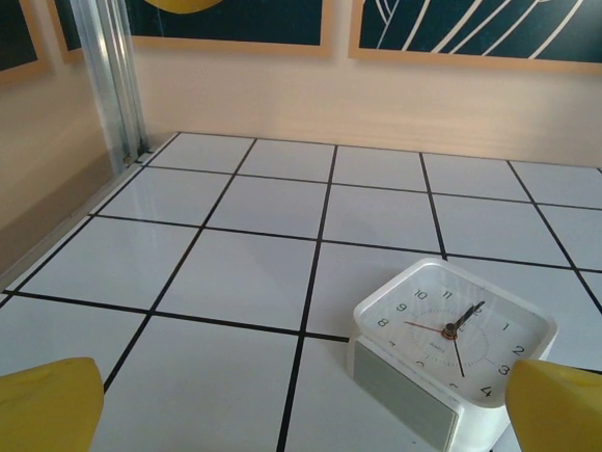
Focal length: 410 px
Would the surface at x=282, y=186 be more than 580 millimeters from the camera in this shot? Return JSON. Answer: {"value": false}
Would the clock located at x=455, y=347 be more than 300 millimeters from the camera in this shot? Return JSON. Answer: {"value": false}
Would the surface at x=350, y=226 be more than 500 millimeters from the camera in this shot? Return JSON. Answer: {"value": false}
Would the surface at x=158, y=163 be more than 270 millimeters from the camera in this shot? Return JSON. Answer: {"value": true}
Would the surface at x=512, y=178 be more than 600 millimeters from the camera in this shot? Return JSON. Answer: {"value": false}
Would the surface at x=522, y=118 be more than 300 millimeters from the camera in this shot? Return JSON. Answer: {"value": true}
